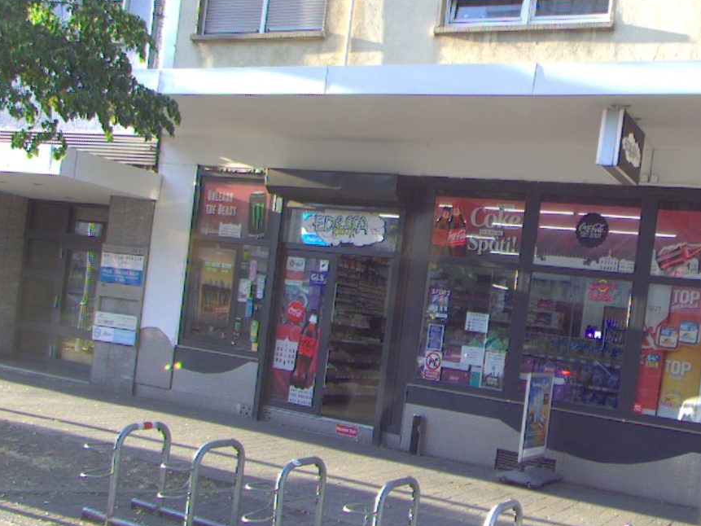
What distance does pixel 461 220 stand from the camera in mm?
9705

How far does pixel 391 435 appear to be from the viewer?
9886mm

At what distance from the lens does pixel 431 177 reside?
32.9 ft

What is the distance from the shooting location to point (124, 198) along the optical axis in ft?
42.1

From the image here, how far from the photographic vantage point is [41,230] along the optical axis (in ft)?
51.9

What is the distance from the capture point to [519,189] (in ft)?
30.5

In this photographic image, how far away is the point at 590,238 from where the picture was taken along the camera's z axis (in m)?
8.72

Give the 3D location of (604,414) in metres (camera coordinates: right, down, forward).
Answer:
(2.75, 1.58, 8.37)

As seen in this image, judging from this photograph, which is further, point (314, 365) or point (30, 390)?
point (30, 390)

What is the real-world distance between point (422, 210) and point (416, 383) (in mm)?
2051

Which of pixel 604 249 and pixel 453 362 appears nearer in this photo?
pixel 604 249

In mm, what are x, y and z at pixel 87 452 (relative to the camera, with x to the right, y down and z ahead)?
(-2445, 1758, 8186)

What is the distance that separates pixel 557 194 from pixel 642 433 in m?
2.78

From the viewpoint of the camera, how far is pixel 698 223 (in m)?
8.04

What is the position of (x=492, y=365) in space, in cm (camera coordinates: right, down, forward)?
(165, 114, 925)

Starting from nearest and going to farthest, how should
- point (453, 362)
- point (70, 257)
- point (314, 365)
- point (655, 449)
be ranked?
point (655, 449) < point (453, 362) < point (314, 365) < point (70, 257)

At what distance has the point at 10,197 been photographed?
15.3m

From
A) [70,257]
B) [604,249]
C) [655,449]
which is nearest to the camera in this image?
[655,449]

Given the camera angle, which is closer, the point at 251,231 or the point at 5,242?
the point at 251,231

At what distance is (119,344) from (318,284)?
3463 millimetres

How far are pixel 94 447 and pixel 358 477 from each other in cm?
255

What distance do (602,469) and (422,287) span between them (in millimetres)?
3068

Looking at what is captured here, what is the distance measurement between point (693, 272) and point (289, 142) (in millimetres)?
5700
